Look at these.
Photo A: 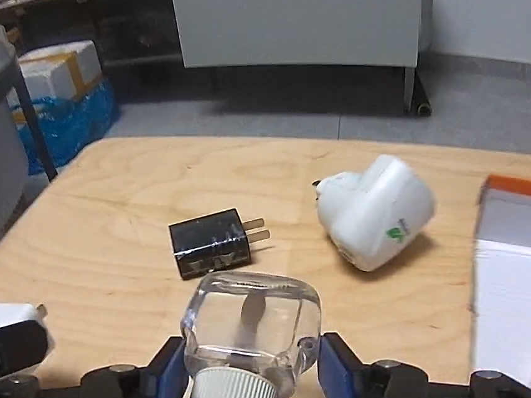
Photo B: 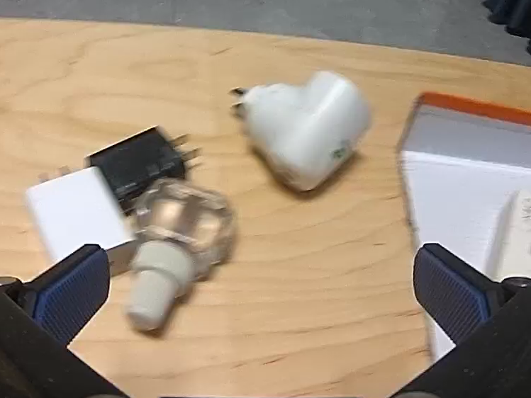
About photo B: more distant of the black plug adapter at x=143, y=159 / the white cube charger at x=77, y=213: the black plug adapter
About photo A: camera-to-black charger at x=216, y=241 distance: 11 inches
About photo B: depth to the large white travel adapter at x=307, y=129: 11 inches
